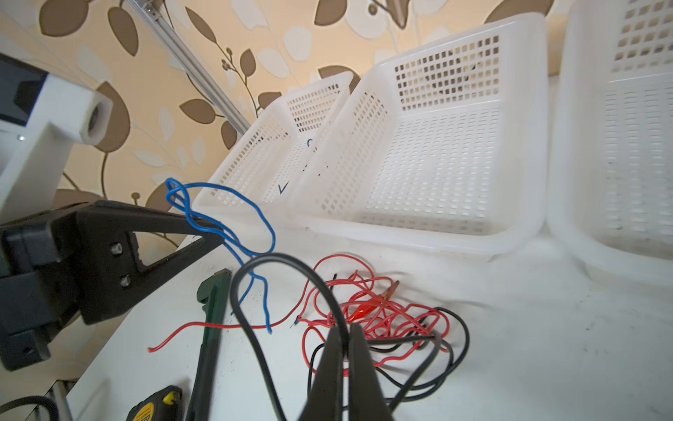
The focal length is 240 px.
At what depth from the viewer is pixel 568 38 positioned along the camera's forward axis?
249mm

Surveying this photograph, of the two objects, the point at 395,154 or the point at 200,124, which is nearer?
the point at 395,154

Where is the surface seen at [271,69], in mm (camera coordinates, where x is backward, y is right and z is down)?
(-611, -191, -327)

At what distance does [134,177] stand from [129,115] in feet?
0.468

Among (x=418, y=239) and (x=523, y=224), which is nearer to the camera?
(x=523, y=224)

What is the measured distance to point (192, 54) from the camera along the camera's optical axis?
670mm

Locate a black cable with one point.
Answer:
(284, 260)

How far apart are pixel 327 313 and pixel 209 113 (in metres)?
0.720

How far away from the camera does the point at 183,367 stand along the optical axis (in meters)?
0.368

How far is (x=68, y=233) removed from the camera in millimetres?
129

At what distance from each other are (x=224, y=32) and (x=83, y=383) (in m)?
0.764

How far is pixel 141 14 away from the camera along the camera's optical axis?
595mm

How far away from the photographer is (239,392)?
30.2 cm

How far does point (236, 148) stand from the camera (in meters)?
0.534

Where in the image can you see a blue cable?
[255,211]

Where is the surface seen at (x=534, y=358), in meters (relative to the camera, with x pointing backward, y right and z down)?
(-0.198, 0.159, 0.121)

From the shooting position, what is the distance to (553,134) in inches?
7.56

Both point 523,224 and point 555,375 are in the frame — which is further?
point 555,375

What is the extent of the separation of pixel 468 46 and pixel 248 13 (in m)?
0.463
